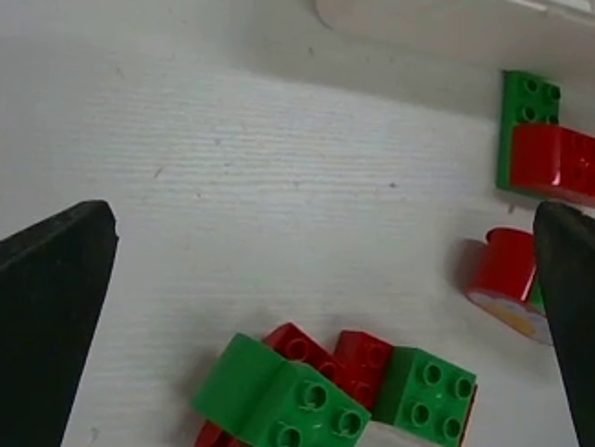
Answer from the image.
Depth reading at the green brick at (423, 398)?
A) 15 cm
B) 8 cm
C) 28 cm
-> C) 28 cm
Sideways move to line up with the green brick at (423, 398), please.
A) 3 cm right
B) 3 cm left
-> A) 3 cm right
